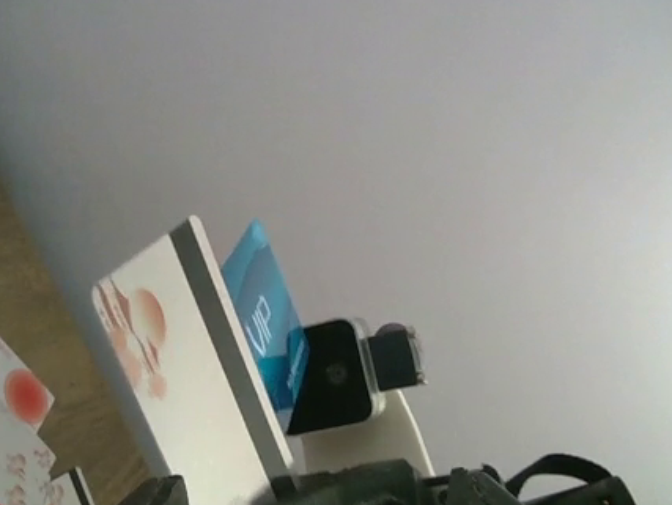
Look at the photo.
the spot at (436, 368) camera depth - 67.4 centimetres
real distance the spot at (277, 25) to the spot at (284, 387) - 53.1 centimetres
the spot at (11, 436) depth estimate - 52.1 centimetres
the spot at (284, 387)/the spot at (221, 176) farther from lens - the spot at (221, 176)
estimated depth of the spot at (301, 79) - 65.5 centimetres
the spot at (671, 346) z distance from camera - 63.7 centimetres
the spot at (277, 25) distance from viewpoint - 65.1 centimetres
